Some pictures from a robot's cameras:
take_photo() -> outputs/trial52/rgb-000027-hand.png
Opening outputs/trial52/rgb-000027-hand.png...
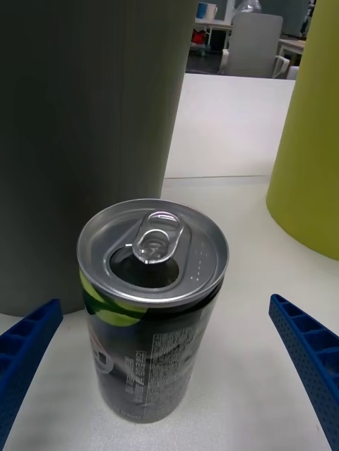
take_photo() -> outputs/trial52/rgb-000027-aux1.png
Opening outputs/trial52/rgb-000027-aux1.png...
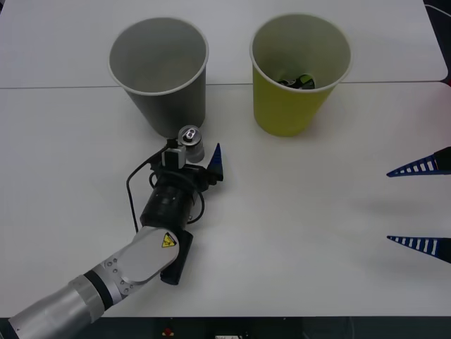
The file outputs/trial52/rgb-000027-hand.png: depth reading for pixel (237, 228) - 27.6 cm
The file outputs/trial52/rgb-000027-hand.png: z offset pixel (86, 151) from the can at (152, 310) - 3.5 cm
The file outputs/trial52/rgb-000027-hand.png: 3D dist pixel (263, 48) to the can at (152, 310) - 281.2 cm
